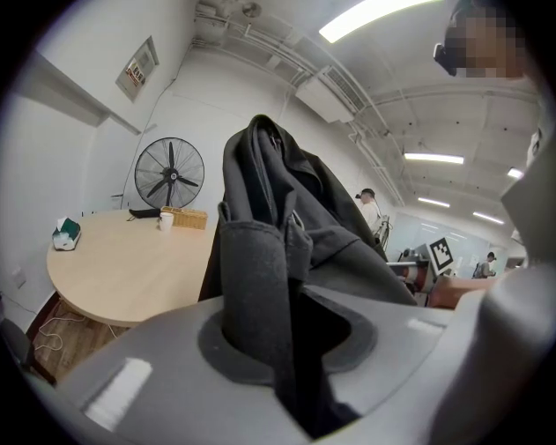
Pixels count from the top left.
As far as I can tell, the surface at (x=218, y=138) is five feet from the camera.
Looking through the camera, the surface at (x=374, y=158) is about eight feet away.
The surface at (x=281, y=120) has a depth from the camera of six feet.
As the crow flies, the surface at (x=218, y=138) to the surface at (x=281, y=120) is four feet.
The surface at (x=322, y=144) is at a depth of eight feet.
